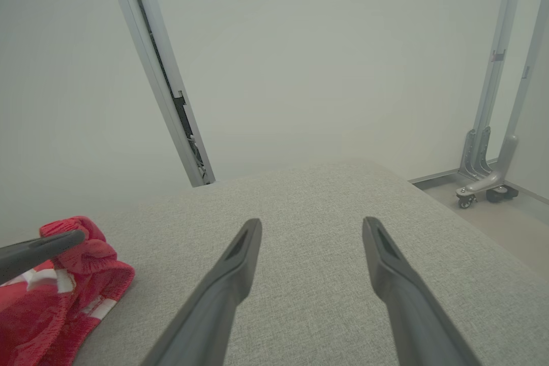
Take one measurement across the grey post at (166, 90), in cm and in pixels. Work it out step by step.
Actual span ≈ 7.6 cm
Opposite edges: (154, 95), (183, 85)
Span in the image = √((183 - 154)² + (95 - 85)²) = 31 px
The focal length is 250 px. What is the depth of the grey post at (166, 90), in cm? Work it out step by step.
Depth = focal length × actual span / span in the image = 250 × 7.6 / 31 = 61.3 cm
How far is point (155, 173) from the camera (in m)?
0.691
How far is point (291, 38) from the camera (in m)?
0.629
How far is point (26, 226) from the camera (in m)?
0.643
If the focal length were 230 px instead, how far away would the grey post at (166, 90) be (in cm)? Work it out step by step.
Depth = focal length × actual span / span in the image = 230 × 7.6 / 31 = 56.4 cm
